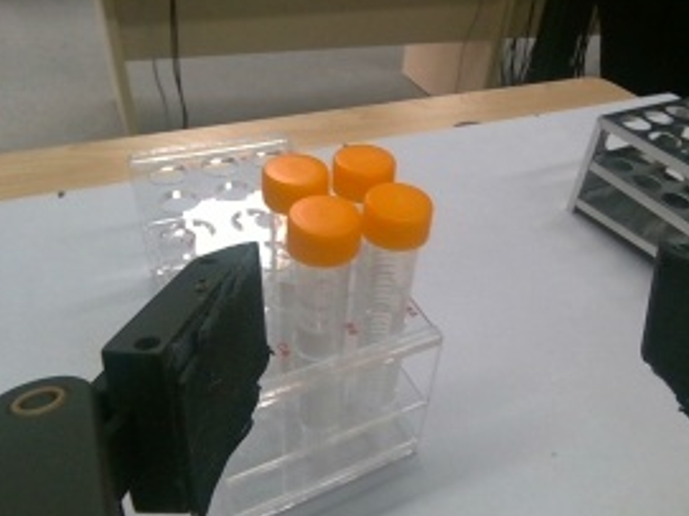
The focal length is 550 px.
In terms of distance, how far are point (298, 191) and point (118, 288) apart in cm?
17.6

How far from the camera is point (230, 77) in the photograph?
2.212 m

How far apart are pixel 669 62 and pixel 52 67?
7.095 feet

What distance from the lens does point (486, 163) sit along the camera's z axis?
1.408ft

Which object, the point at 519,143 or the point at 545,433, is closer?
the point at 545,433

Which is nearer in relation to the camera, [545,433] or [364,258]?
[364,258]

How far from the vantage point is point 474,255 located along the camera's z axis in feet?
1.113

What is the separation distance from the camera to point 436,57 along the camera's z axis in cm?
199.7

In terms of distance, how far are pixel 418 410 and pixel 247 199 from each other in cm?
11.8

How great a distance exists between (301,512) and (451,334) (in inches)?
4.68

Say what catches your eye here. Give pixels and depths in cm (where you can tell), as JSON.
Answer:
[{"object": "tubes", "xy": [324, 237], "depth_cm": 15.0}, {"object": "clear rack", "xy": [191, 194]}]

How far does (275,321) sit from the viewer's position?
193 mm

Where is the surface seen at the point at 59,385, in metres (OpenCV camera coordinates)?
(-0.033, 0.015, 0.068)

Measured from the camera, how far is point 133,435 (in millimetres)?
69

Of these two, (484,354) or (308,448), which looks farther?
(484,354)

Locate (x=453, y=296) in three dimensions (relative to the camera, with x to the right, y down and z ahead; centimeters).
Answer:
(6.3, 2.2, 30.9)

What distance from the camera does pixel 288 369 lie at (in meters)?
0.177

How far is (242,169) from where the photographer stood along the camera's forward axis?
271 mm
